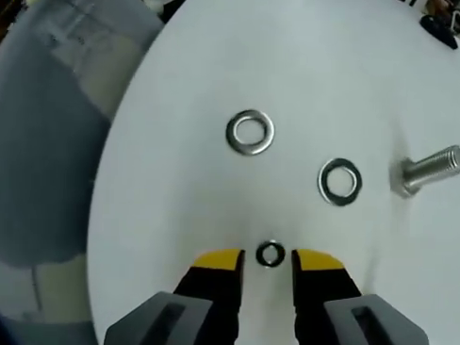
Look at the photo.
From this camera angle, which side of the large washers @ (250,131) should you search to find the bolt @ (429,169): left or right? right
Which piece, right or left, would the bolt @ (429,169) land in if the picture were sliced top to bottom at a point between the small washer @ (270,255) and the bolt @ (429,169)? right
